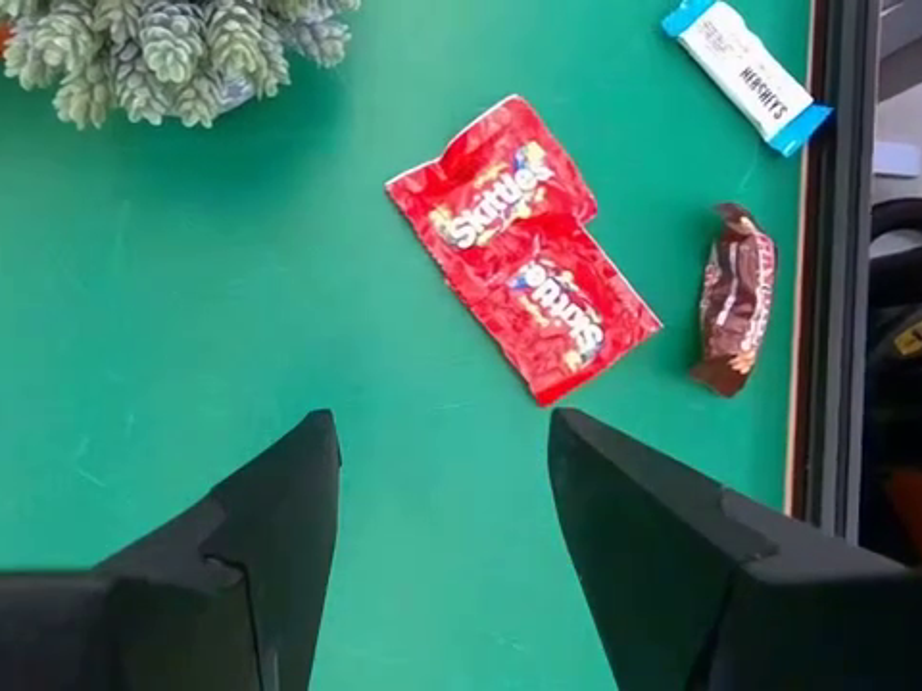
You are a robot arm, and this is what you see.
gap fingertips the blue-white wrapper (centimeters): 31.4
gap fingertips the dark brown bar (centimeters): 24.9
